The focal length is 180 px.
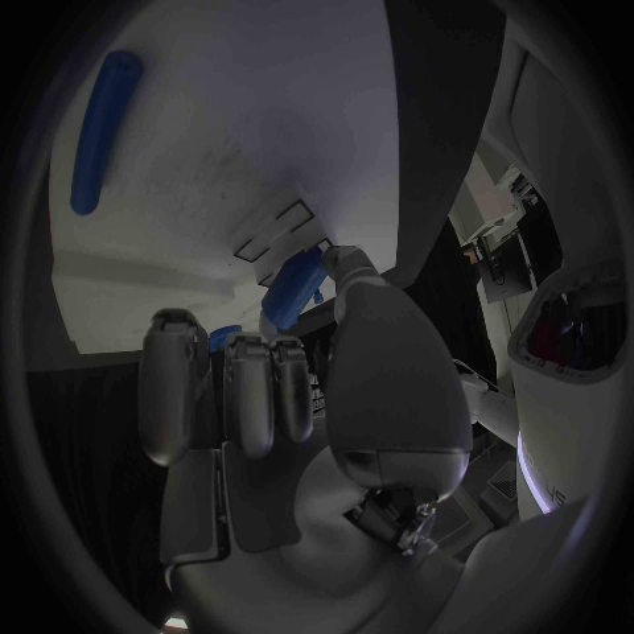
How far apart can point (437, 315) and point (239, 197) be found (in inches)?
52.36

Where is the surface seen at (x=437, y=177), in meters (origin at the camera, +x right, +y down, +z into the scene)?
(0.114, -0.102, 0.120)

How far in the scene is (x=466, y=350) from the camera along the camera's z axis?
958mm

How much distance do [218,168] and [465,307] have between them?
145.4 centimetres

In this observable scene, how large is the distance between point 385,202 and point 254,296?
0.558 ft

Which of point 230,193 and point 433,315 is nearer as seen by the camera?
point 230,193

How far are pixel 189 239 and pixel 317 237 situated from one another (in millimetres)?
88

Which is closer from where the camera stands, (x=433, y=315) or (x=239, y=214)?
(x=239, y=214)

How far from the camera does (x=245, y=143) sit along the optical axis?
0.061 m

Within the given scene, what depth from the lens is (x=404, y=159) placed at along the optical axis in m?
0.096

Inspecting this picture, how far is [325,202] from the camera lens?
0.116 metres

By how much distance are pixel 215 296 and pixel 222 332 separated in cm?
14.4

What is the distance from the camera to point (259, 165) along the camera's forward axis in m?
0.074

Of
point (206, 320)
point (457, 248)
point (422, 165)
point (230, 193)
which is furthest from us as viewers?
point (457, 248)

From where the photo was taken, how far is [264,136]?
0.062 meters

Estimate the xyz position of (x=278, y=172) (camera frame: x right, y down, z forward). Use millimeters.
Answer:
(-18, -62, 82)

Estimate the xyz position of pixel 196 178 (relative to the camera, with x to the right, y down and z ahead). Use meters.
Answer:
(-0.056, -0.053, 0.064)

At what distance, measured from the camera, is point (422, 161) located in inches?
3.94

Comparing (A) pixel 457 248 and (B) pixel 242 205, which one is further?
(A) pixel 457 248

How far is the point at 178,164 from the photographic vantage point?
5.4 centimetres

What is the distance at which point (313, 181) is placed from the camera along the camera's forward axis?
96 millimetres

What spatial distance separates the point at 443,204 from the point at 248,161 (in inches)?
8.42

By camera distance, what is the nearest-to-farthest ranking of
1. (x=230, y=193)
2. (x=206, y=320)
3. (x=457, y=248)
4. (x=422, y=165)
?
(x=230, y=193), (x=422, y=165), (x=206, y=320), (x=457, y=248)
